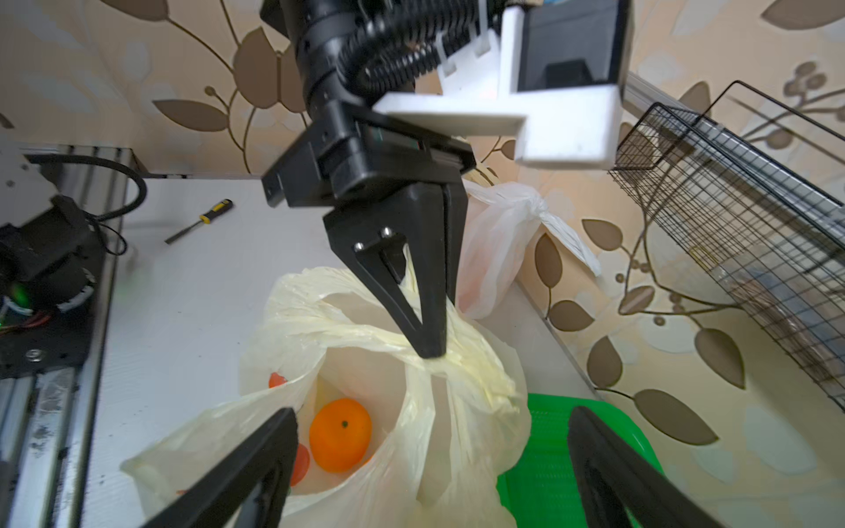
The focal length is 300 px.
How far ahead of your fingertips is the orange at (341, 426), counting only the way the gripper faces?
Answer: 17.8cm
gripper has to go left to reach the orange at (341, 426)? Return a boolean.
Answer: true
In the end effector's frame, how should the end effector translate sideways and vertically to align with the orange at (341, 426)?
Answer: left 11.1cm, down 24.9cm
